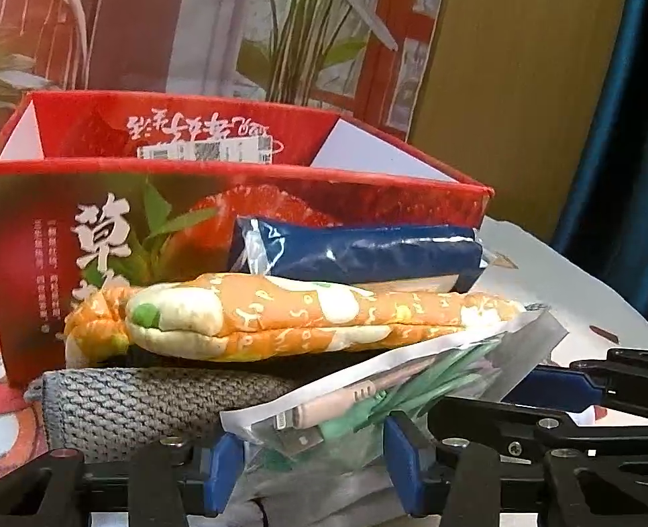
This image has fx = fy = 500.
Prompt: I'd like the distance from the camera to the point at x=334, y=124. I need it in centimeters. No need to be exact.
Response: 48

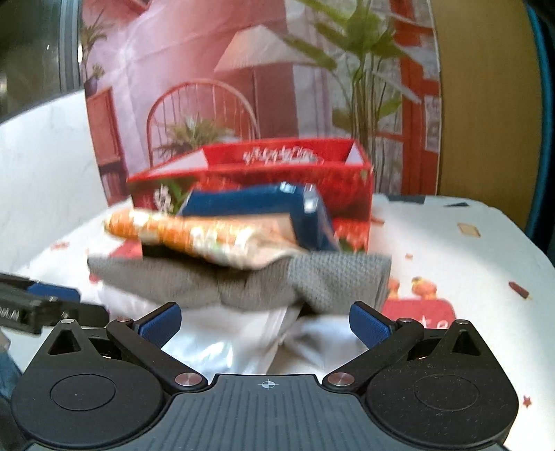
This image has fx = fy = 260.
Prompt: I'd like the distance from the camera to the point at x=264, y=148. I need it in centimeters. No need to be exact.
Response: 47

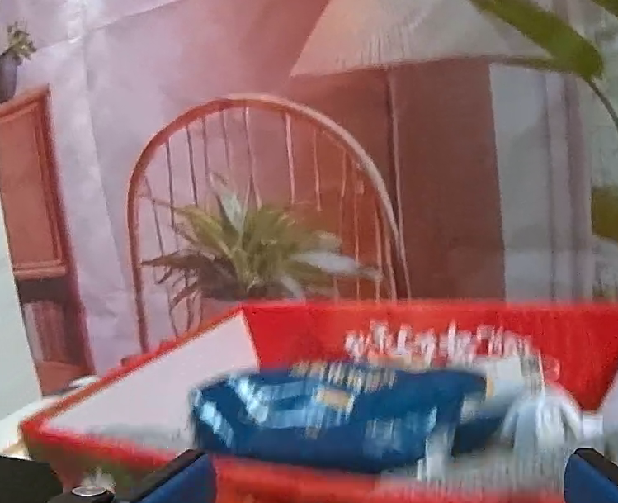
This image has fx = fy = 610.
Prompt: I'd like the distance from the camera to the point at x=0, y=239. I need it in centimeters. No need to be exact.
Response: 122

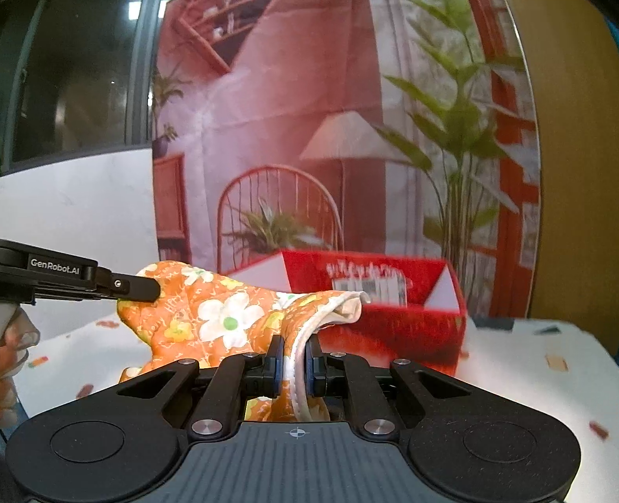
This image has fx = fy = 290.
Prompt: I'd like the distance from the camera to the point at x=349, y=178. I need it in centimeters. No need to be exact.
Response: 73

